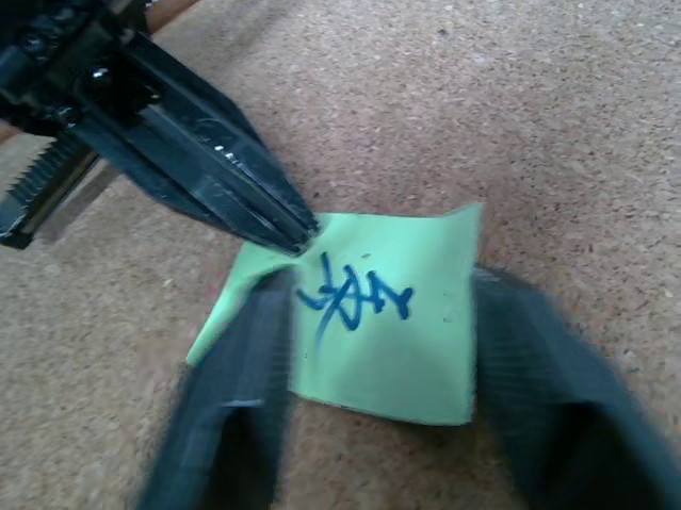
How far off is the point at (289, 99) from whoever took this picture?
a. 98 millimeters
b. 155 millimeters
b. 155 millimeters
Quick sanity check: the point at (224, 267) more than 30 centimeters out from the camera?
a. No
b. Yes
a. No
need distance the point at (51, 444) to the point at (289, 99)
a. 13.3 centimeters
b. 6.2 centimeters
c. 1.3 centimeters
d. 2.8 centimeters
a. 13.3 centimeters
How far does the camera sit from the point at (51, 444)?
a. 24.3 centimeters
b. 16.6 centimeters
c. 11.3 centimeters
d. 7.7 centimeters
c. 11.3 centimeters
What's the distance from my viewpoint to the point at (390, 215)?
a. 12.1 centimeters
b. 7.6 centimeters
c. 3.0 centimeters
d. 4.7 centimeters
a. 12.1 centimeters
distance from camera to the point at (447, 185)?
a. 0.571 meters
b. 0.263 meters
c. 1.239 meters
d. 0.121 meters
d. 0.121 meters
